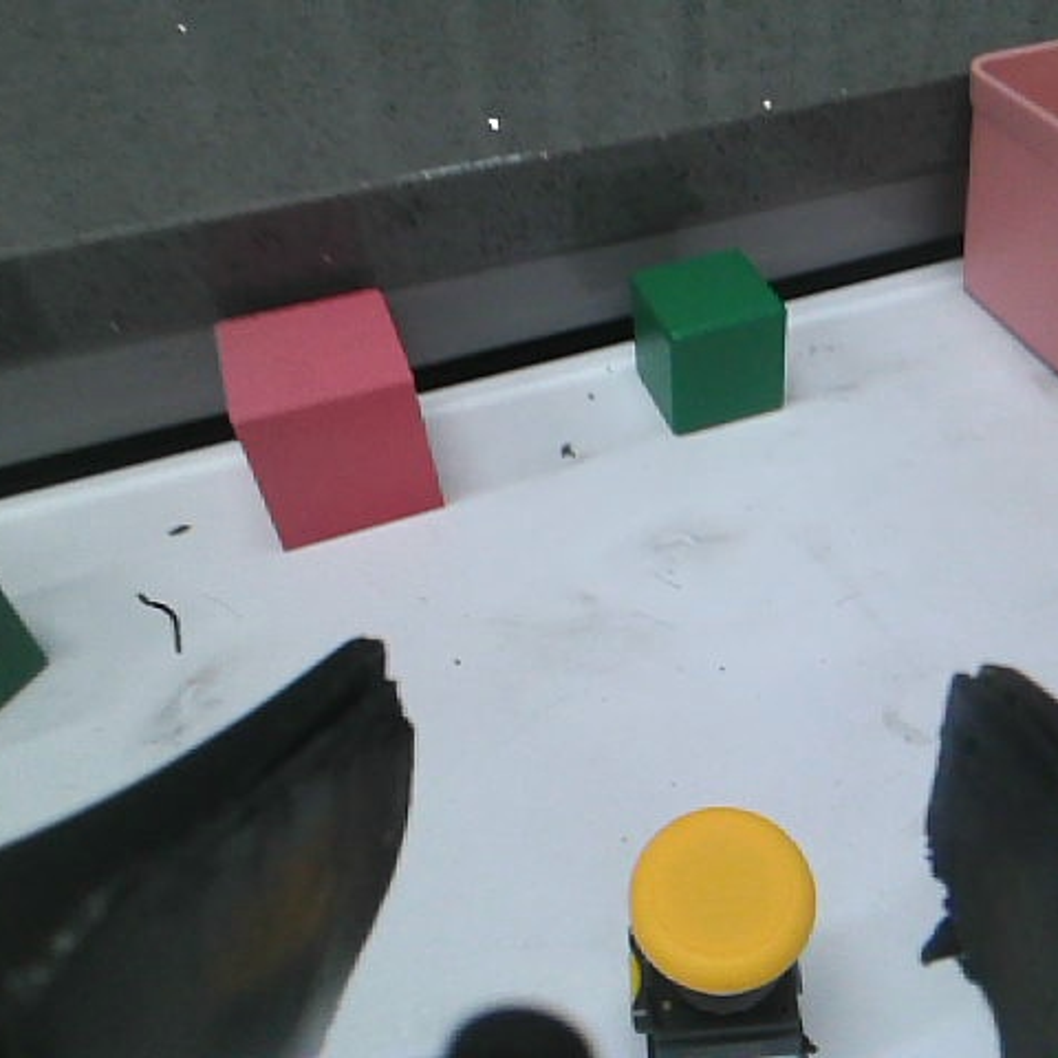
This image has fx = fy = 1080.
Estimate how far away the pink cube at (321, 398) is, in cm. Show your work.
Real span ≈ 8.5 cm
Edges: (298, 306), (355, 531)
Span in the image = √((355 - 298)² + (531 - 306)²) = 232 px
Distance from the camera = focal length · real span / span in the image = 1080 · 8.5 / 232 = 39.6 cm
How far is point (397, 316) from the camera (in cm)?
43.5
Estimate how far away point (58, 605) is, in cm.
37.5
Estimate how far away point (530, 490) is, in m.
0.415
